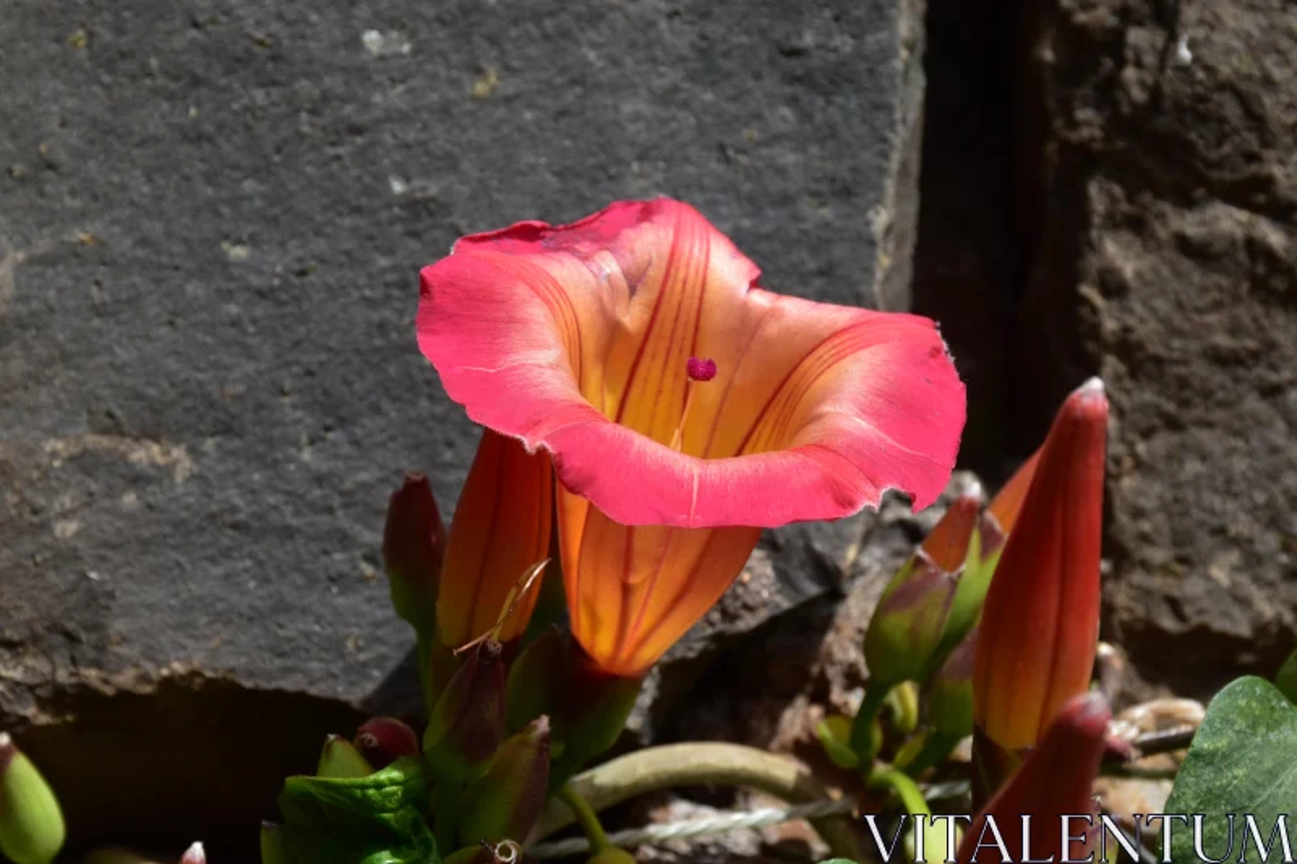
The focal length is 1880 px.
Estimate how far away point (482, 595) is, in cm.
20.9
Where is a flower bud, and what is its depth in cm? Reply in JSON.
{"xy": [1048, 585], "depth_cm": 20.3}
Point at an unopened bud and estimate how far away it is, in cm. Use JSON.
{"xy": [921, 598], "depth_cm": 22.6}
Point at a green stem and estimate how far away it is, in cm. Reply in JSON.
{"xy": [702, 774], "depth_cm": 24.4}
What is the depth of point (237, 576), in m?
0.238
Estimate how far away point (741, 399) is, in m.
0.218
